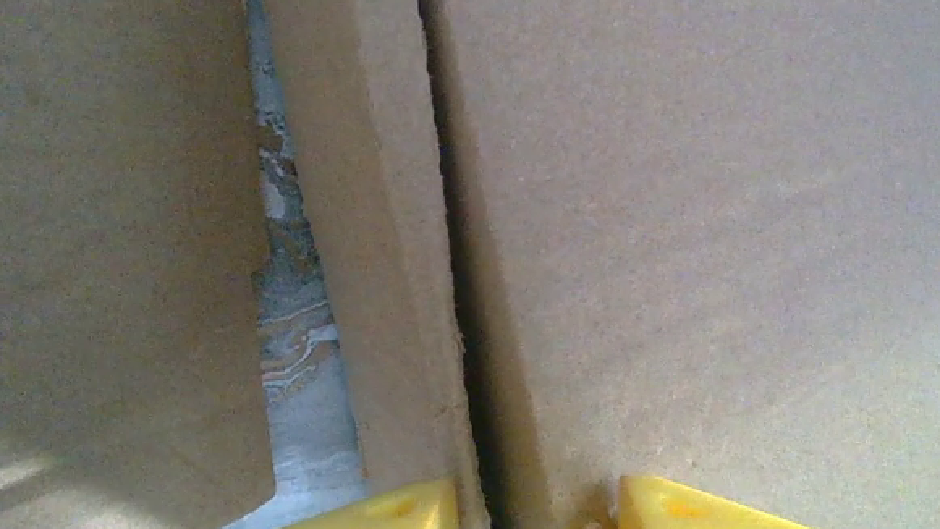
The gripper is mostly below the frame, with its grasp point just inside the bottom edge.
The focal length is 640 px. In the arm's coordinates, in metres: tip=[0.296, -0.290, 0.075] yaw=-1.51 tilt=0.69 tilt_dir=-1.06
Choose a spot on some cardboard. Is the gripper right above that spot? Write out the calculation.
Cardboard: pixel (135, 434)
Going straight down, the gripper lands at: (521, 501)
Error right in the image ≈ -0.046 m
Error up in the image ≈ 0.002 m
Image right, in the arm's axes = (cos(yaw), sin(yaw)) = (cos(-1.51), sin(-1.51)) = (0.061, -0.998)
Image up, in the arm's axes = (-sin(yaw), cos(yaw)) = (0.998, 0.061)
Move = error right × image right + error up × image up = -0.046 × (0.061, -0.998) + 0.002 × (0.998, 0.061) = (-0.001, 0.046) m
Target = tip + move = (0.296, -0.290) + (-0.001, 0.046) = (0.295, -0.244) m
Distance to move = √((-0.001)² + 0.046²) = 0.046 m
Lined up (within 0.02 m)? 0.046 ≥ 0.02, so no
